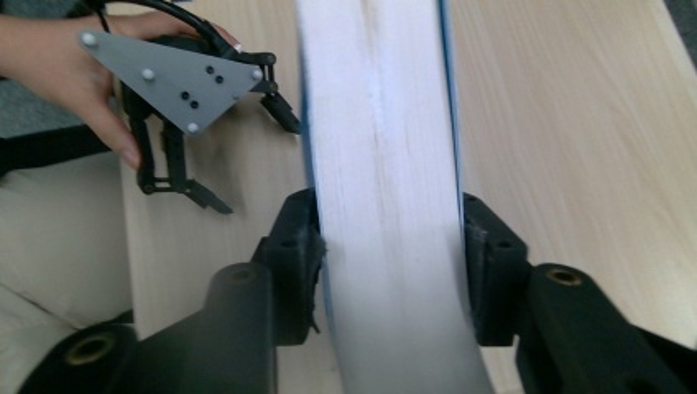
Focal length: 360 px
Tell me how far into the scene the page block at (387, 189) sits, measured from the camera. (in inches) 3.3 inches.
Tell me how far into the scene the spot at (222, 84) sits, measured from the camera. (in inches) 8.5 inches.
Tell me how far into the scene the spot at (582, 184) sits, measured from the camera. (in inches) 13.6 inches.
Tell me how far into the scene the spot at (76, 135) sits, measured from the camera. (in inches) 18.3 inches.
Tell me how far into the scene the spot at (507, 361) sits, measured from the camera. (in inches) 12.0 inches.
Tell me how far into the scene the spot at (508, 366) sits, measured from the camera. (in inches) 12.0 inches.
